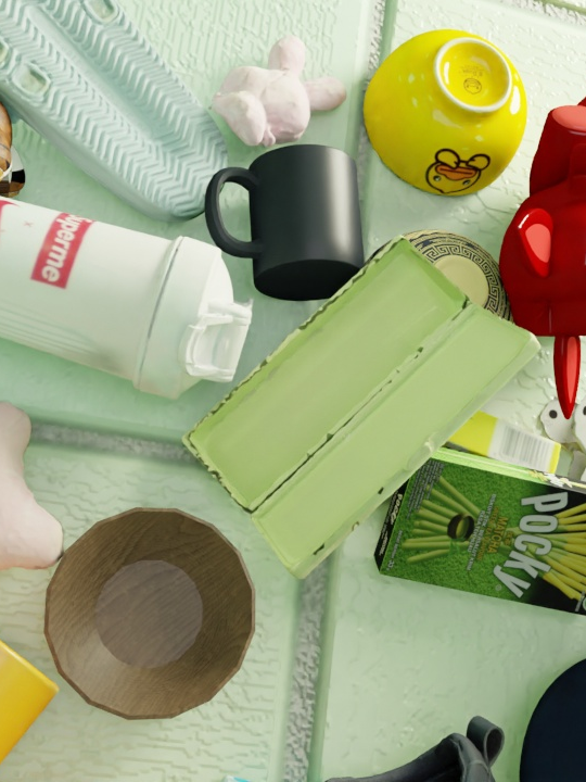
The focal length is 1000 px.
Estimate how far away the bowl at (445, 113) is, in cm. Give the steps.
Edge pixels: (445, 29), (445, 195)
Physical size ≈ 11.7 cm
Size in pixels = 195 - 29 = 166 px
Depth = focal length × physical size / size in pixels = 1000 × 11.7 / 166 = 70.5 cm
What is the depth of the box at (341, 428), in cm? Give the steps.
Edge pixels: (279, 561), (523, 328)
Physical size ≈ 19.8 cm
Size in pixels = √((523 - 279)² + (561 - 328)²) = 337 px
Depth = focal length × physical size / size in pixels = 1000 × 19.8 / 337 = 58.8 cm
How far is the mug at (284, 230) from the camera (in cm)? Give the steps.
Edge pixels: (205, 223), (362, 223)
Physical size ≈ 9.9 cm
Size in pixels = 362 - 205 = 157 px
Depth = focal length × physical size / size in pixels = 1000 × 9.9 / 157 = 63.1 cm
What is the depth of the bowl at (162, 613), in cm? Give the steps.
Edge pixels: (149, 508), (149, 720)
Physical size ≈ 12.1 cm
Size in pixels = 720 - 508 = 212 px
Depth = focal length × physical size / size in pixels = 1000 × 12.1 / 212 = 57.1 cm
